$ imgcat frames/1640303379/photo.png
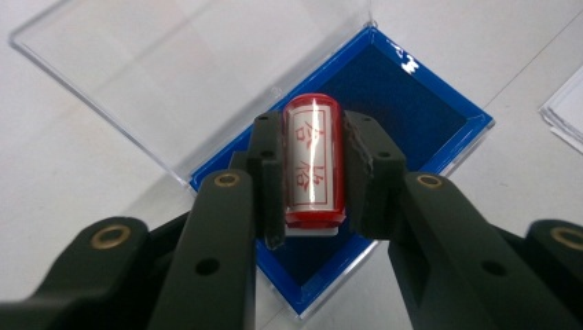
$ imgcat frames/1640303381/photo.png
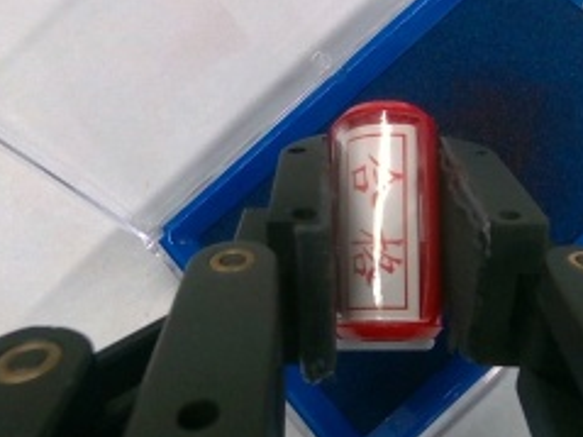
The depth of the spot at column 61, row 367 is 6.3 cm.
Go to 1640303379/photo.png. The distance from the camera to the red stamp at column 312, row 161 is 10.2 cm.
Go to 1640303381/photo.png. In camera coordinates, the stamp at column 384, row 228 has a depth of 10.1 cm.
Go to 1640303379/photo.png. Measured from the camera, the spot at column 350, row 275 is 14.4 cm away.
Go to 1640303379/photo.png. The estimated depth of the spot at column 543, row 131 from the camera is 15.8 cm.
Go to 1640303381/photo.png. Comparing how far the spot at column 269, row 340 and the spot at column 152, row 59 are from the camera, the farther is the spot at column 152, row 59.
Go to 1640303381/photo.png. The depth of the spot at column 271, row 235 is 8.6 cm.
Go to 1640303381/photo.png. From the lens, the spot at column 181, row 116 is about 17.0 cm away.
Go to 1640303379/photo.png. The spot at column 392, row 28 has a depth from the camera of 18.4 cm.
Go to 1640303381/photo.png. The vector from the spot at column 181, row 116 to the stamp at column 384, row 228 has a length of 9.3 cm.
